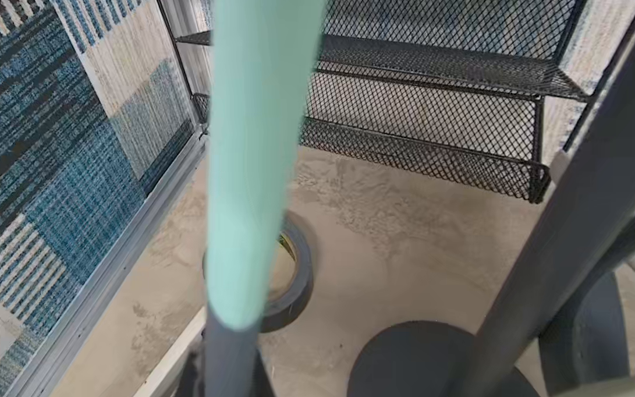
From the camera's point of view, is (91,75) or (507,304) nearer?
(507,304)

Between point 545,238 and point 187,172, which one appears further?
point 187,172

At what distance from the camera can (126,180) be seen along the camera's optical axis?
49.1 centimetres

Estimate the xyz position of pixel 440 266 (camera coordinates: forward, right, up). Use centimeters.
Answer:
(42.2, 10.9, -5.6)

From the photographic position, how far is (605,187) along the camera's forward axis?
0.13m

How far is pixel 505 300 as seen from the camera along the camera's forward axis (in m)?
0.20

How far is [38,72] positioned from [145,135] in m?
0.19

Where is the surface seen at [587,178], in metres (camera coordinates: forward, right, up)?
(0.133, 0.074, 0.007)

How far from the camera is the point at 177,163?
1.881ft

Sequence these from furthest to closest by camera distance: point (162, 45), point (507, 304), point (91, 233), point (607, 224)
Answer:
point (162, 45)
point (91, 233)
point (507, 304)
point (607, 224)

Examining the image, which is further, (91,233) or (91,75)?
(91,233)

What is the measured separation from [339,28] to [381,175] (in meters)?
0.17

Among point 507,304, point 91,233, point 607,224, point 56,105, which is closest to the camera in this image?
point 607,224

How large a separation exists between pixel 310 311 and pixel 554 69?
0.963ft

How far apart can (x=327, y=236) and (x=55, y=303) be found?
0.33 meters

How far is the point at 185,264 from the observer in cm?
42.5

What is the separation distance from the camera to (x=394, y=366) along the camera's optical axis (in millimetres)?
365

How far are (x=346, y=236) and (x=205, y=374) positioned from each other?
38.4cm

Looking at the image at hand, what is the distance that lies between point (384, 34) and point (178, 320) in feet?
1.16

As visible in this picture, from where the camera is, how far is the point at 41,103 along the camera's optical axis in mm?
337

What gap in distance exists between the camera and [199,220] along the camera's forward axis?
460 millimetres

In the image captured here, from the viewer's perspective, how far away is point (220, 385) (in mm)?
62

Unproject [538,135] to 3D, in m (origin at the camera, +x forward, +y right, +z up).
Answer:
(0.407, 0.192, 0.058)
